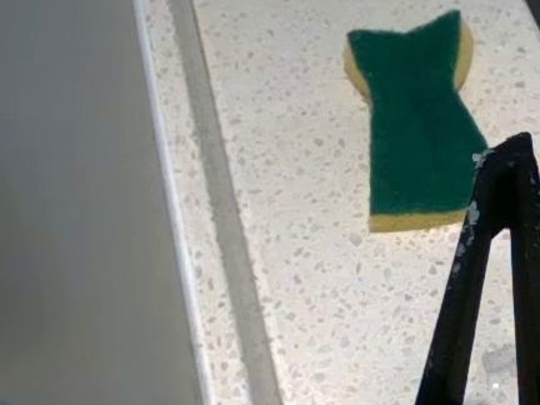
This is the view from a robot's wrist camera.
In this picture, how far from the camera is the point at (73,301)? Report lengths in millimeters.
~220 millimeters

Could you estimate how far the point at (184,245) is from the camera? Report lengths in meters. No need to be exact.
~0.31 meters

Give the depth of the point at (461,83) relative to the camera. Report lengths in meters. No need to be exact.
~0.36 meters

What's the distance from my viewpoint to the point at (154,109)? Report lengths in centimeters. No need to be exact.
~34 centimeters

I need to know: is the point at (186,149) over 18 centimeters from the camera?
yes

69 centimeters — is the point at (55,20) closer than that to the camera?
yes

